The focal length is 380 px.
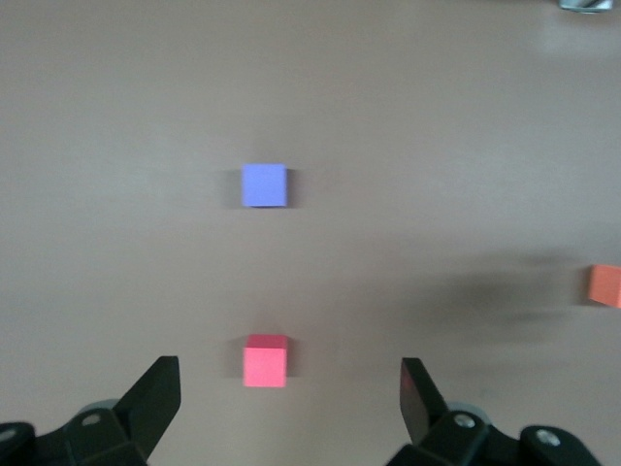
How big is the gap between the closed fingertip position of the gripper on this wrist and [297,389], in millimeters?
511

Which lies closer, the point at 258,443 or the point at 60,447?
the point at 60,447

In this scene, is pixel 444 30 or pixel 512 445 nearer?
pixel 512 445

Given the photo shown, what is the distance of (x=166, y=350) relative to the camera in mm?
618

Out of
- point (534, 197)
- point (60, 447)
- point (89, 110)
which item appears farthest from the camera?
point (534, 197)

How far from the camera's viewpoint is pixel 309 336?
2.063 ft

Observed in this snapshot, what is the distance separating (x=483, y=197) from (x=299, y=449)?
1.747ft

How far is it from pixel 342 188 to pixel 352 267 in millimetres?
130

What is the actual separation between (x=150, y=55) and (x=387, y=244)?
18.81 inches

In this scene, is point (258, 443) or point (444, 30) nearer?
point (444, 30)

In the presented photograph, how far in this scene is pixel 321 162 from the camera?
607 mm

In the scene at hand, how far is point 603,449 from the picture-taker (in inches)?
26.62

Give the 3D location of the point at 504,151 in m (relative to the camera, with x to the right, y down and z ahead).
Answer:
(0.317, -0.142, 0.622)

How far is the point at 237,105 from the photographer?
1.941 ft

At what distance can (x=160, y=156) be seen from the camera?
0.592 metres

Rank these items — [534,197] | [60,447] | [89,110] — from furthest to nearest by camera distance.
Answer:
[534,197] > [89,110] > [60,447]

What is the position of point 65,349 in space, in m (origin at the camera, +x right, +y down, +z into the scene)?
(-0.405, 0.183, 0.608)

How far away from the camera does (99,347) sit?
61.1 cm

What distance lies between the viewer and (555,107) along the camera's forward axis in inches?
24.41

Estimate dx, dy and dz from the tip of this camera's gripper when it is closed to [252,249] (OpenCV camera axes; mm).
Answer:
(-88, -41, 447)

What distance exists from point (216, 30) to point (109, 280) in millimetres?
430

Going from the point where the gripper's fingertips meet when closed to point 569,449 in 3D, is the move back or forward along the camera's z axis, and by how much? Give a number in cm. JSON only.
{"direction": "back", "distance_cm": 7.2}

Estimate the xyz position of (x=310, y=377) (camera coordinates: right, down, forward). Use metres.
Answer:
(-0.006, 0.237, 0.635)

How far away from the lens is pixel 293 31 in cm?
58.7

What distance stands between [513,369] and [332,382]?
0.320m

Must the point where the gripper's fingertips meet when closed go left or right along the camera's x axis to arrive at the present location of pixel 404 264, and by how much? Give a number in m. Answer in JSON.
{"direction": "right", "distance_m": 0.161}

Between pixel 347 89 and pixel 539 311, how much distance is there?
19.61 inches
